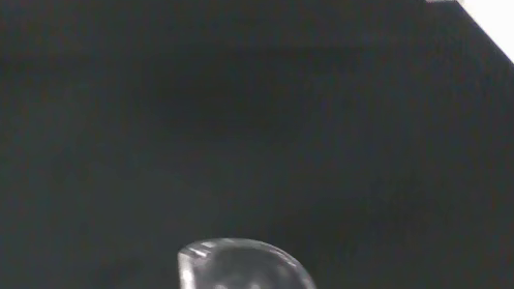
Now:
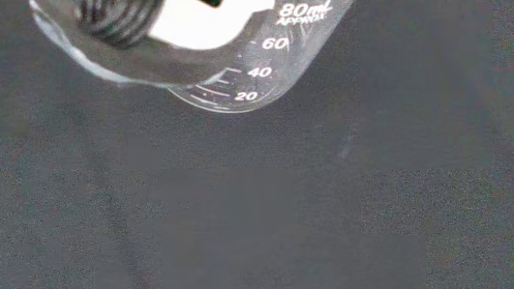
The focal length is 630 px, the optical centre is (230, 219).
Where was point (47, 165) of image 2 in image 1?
out of view
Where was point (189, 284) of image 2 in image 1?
out of view
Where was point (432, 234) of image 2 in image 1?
out of view
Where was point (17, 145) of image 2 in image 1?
out of view
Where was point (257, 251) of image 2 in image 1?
out of view
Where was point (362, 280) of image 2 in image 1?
out of view
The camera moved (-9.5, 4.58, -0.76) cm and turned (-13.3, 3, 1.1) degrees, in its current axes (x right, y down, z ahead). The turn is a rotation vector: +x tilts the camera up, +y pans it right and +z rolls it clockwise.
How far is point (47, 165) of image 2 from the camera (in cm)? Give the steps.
Same point in image 1: out of view, so can't triangulate
Estimated depth ~ 26.6 cm
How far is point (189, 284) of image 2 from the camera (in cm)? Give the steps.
Same point in image 1: out of view, so can't triangulate
Estimated depth ~ 26.1 cm
